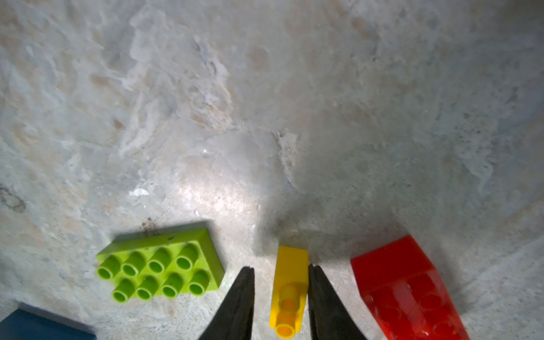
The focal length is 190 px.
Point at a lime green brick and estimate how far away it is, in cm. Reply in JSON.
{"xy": [170, 265], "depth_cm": 10.0}
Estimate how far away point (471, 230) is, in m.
0.086
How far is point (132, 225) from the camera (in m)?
0.106
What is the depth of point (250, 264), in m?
0.107
